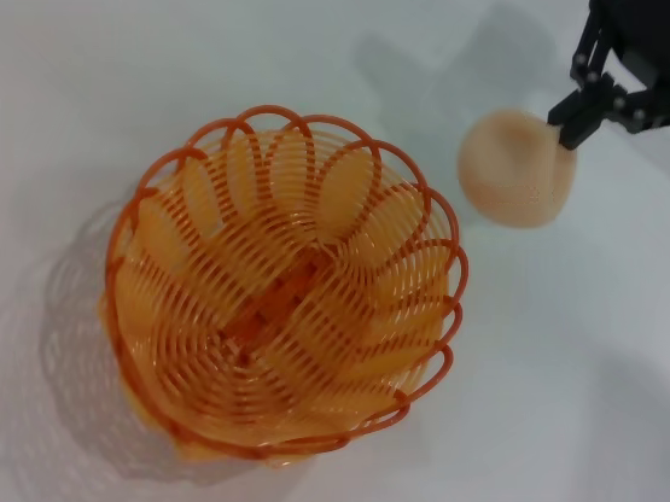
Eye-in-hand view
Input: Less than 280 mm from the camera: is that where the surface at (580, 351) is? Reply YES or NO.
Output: NO
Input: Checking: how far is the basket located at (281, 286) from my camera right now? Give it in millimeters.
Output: 306 mm
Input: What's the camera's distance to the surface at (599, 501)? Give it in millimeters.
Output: 345 mm
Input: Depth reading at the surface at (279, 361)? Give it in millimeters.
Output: 283 mm
